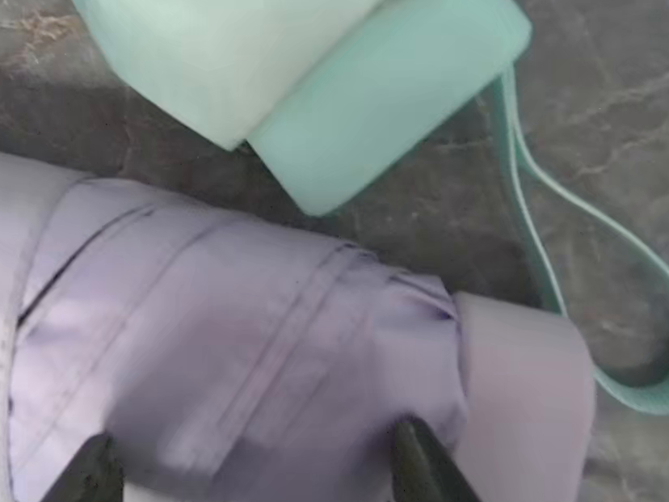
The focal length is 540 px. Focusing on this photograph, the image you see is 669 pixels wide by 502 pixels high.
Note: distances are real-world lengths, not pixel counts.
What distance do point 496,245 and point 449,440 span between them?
4.5 centimetres

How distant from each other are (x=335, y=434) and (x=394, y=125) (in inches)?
1.98

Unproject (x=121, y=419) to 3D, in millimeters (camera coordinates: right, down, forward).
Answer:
(-37, 27, 94)

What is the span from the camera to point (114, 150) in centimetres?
12.5

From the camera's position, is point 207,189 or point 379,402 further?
point 207,189

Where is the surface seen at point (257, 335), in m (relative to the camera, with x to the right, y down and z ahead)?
(-0.014, 0.013, 0.093)

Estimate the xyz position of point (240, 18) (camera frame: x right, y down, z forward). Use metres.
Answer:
(-0.016, -0.037, 0.088)

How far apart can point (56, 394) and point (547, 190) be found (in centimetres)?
10.6

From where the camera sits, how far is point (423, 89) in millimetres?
96

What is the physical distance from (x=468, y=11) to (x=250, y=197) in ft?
0.197

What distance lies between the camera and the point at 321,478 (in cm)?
9.8

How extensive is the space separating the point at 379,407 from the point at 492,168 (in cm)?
5.7

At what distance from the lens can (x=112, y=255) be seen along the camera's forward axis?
0.093 meters

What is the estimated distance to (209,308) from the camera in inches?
3.64

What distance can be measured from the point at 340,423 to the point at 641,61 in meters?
0.093

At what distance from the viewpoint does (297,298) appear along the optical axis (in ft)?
0.311

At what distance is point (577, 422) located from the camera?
10.3 cm

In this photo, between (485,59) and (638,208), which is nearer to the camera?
(485,59)

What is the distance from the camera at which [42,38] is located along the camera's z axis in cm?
12.1

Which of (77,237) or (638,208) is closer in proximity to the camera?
(77,237)

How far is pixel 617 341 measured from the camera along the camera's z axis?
0.132 meters
